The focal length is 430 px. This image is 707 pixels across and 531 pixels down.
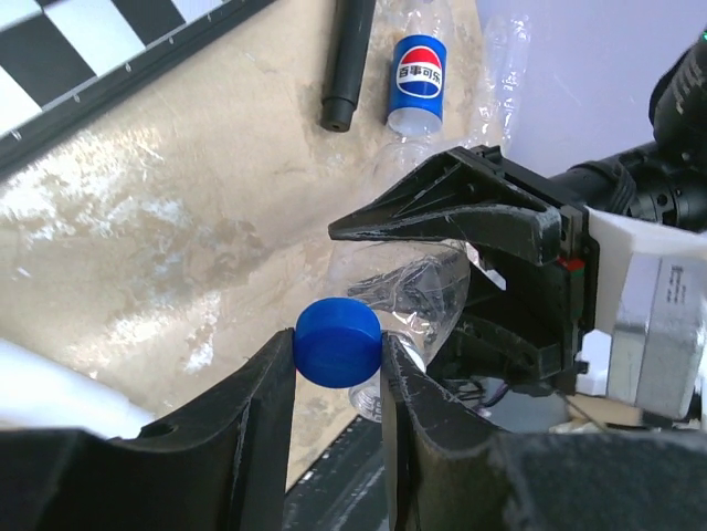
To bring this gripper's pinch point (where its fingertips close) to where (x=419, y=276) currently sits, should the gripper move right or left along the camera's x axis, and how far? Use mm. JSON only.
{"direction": "right", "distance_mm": 36}

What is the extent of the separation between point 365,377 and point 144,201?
206 mm

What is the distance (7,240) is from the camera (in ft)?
0.72

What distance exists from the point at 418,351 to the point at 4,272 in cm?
21.3

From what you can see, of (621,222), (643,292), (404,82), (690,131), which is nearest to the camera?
(643,292)

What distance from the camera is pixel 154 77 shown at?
0.26 m

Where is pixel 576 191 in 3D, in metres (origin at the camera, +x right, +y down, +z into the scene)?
(0.102, -0.036, 0.203)

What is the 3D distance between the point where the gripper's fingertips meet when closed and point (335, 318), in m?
0.02

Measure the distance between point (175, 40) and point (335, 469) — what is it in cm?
35.7

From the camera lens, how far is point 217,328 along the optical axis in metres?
0.31

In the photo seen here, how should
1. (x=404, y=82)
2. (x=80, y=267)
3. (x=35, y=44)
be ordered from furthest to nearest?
(x=404, y=82) > (x=80, y=267) > (x=35, y=44)

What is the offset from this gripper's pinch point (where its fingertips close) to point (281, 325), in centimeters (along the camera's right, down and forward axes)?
(-5.6, 2.2, 20.1)

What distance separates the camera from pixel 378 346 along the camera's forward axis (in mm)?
131

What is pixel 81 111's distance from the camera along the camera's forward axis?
0.23 meters

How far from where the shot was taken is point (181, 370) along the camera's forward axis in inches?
11.31

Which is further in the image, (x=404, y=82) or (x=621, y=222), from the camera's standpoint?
(x=404, y=82)

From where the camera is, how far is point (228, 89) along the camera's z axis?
0.31 m

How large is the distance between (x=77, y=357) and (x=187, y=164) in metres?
0.14

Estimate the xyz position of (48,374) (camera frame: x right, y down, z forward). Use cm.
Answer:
(-15.4, 5.2, 20.9)

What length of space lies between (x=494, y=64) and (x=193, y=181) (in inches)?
18.12

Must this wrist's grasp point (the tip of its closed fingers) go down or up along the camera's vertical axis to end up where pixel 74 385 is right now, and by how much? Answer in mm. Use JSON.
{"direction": "down", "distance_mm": 35}

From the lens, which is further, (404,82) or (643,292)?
(404,82)

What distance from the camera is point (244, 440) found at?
71 millimetres

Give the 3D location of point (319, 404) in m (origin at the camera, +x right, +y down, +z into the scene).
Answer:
(-0.036, 0.119, 0.379)

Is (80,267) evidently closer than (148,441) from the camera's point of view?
No

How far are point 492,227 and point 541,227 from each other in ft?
0.08

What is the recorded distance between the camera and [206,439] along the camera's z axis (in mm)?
63
